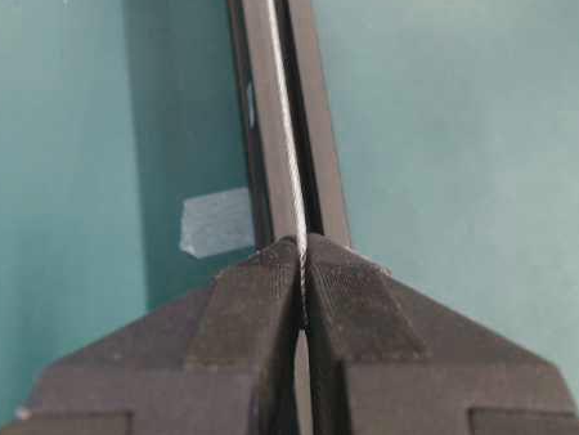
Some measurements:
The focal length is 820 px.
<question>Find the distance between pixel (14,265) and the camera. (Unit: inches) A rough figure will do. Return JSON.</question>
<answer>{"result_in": 8}</answer>
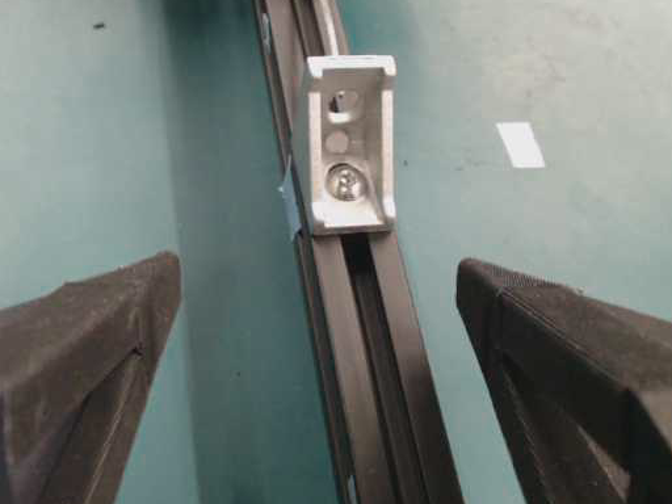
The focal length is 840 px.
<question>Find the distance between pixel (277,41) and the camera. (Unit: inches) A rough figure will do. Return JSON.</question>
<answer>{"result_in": 8}</answer>
